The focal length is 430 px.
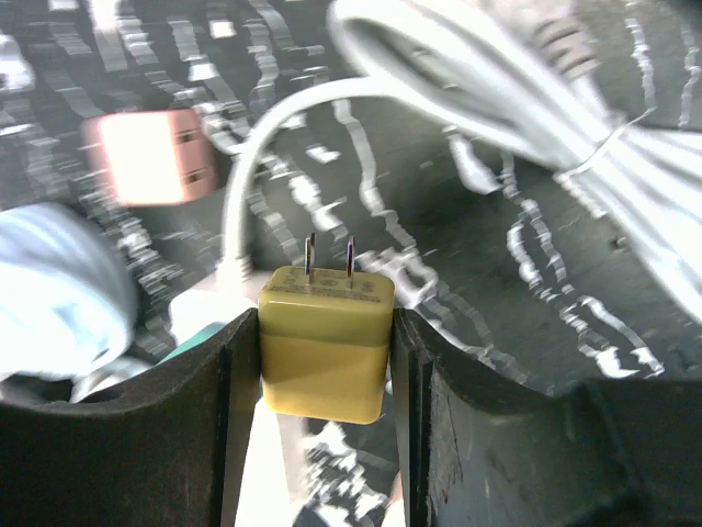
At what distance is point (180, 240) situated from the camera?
23.9cm

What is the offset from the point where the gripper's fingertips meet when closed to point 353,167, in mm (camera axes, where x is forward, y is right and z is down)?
(38, 9, -60)

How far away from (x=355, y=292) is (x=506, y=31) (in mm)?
82

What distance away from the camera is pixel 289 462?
239mm

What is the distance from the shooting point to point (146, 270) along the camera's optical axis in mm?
258

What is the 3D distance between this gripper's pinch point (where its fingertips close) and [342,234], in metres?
0.062

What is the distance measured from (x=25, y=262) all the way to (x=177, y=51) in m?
0.128

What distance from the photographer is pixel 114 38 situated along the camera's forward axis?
0.207 m

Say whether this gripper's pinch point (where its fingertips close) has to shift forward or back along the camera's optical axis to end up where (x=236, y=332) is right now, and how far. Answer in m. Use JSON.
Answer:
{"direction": "back", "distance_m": 0.035}

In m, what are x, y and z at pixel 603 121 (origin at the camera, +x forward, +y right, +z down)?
(0.120, 0.071, -0.041)

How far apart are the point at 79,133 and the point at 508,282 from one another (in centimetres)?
23.8

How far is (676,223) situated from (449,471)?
0.335ft

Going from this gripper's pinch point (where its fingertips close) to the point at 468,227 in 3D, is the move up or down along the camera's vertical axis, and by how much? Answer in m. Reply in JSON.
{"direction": "up", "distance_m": 0.033}

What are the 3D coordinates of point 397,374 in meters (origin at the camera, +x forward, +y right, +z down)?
(0.125, 0.013, 0.031)

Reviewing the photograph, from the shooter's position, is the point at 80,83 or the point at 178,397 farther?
the point at 80,83

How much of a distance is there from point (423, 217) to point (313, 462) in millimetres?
174

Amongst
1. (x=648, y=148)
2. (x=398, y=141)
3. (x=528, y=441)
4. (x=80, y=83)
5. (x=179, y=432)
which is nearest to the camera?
(x=528, y=441)

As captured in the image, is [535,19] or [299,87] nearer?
[535,19]

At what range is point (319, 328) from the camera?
0.421ft

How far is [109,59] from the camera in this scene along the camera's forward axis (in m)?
0.212

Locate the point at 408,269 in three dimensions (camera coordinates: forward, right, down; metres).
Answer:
(0.196, 0.026, 0.001)

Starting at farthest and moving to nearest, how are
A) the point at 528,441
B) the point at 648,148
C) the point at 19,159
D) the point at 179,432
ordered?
the point at 19,159 > the point at 648,148 > the point at 179,432 > the point at 528,441

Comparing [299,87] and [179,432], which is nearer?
[179,432]

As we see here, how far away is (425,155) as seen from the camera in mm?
175

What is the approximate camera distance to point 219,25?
0.609 ft

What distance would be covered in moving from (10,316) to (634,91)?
319 millimetres

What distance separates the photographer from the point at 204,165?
20.3cm
